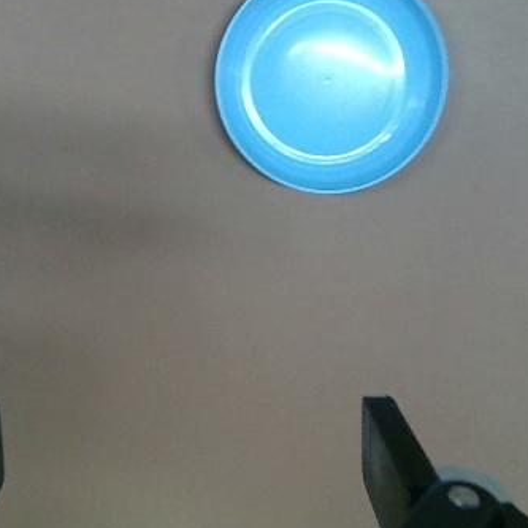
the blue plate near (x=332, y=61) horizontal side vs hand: Right
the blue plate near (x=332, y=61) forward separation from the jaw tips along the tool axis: 394 millimeters
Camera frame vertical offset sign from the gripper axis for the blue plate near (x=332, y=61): Up
